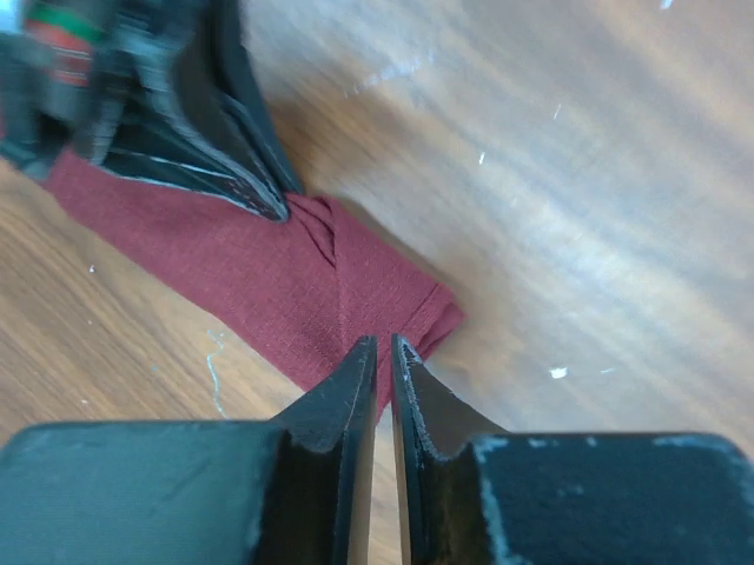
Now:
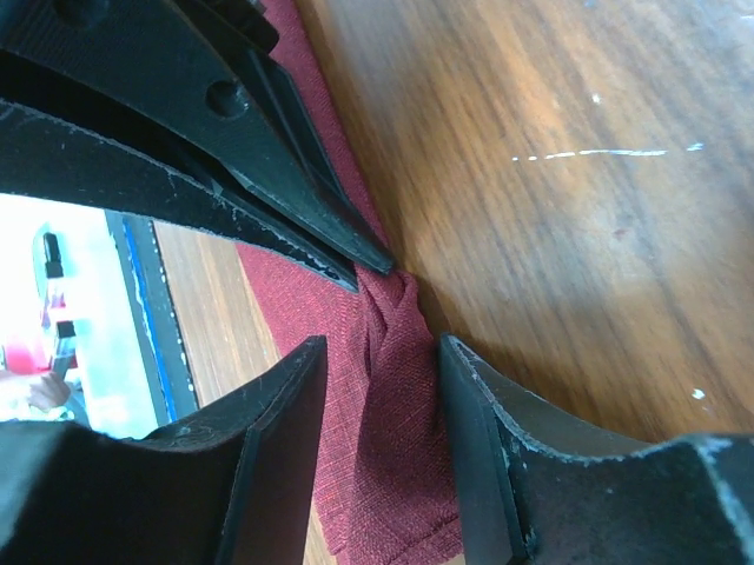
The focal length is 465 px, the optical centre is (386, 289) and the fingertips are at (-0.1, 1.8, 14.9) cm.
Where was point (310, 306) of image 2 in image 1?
[235, 255]
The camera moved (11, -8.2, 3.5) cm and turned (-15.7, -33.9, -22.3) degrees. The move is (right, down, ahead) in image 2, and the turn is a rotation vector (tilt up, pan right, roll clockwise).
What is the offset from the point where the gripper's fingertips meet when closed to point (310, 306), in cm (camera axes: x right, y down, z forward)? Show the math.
In image 1: (235, 255)
Lens distortion: small
With the camera's turn undone = (235, 255) rotated by (15.7, 33.9, 22.3) degrees = (566, 117)
Disparity in x = 566 - 310 = 256 px
Pixels from centre = 566 - 386 = 180 px
Depth = (focal length * move right - pixels from centre * move ahead) / disparity = (465 * 11 - 180 * 3.5) / 256 = (5115 - 630) / 256 = 4485 / 256 = 17.5 cm
Right of the camera = (x - centre x) * depth / focal length = (310 - 386) * 17.5 / 465 = -2.9 cm
Down from the camera = (y - centre y) * depth / focal length = (306 - 289) * 17.5 / 465 = 0.6 cm
Offset = (right, down, depth) - fingertips = (-2.9, 0.6, 17.5) - (-0.1, 1.8, 14.9) = (-2.8, -1.2, 2.6) cm
Would closing now pinch that exact spot? no
